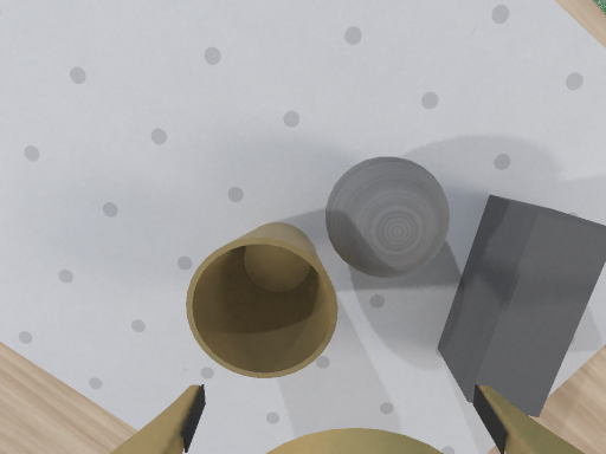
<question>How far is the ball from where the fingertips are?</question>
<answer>roughly 3.2 inches</answer>
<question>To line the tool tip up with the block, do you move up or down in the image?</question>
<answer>up</answer>
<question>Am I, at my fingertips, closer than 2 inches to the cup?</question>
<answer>no</answer>
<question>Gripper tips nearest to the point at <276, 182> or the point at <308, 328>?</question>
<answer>the point at <308, 328></answer>
